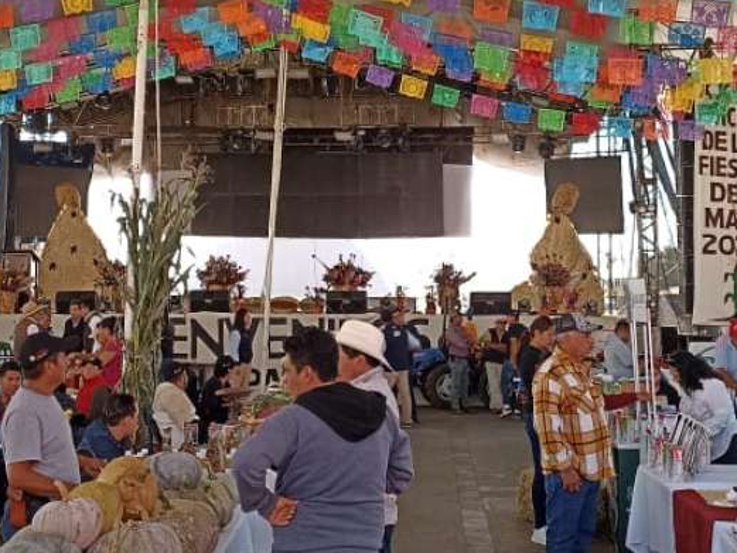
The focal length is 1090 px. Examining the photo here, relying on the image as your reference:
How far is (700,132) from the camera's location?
1391cm

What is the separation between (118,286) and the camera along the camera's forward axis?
5.72m

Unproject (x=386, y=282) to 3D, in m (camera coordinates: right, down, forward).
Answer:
(0.36, 0.13, 21.60)

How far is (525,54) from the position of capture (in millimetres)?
15038

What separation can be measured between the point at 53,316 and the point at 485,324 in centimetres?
660

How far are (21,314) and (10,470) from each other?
1135 cm

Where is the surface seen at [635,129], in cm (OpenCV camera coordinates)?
(456, -250, 1883)

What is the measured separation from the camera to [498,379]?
15.9 meters

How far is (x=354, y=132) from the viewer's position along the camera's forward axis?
21409 mm

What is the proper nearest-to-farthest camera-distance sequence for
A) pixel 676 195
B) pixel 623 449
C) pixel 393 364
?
pixel 623 449 → pixel 393 364 → pixel 676 195

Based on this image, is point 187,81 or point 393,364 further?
point 187,81

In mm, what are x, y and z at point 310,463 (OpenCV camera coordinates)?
(-179, 575, 3309)

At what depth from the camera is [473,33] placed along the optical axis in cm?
1404

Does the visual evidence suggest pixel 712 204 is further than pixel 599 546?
Yes

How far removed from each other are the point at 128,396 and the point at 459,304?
1232 cm

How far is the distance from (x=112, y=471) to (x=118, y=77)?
1544 cm

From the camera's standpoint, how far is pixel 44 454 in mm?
4263

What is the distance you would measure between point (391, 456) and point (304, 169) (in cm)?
1810

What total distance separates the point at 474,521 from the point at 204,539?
4799mm

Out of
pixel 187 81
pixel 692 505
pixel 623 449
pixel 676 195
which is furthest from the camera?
pixel 187 81

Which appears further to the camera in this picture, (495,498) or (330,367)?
(495,498)

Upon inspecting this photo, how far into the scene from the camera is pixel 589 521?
5647 millimetres

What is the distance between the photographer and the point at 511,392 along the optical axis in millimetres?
15294
